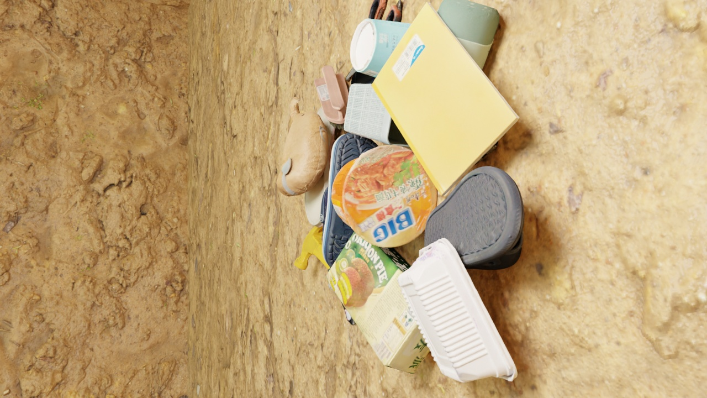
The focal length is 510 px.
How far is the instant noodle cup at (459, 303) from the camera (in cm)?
61.2
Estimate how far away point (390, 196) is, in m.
0.74
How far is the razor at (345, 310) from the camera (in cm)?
91.8
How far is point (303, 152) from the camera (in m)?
0.98
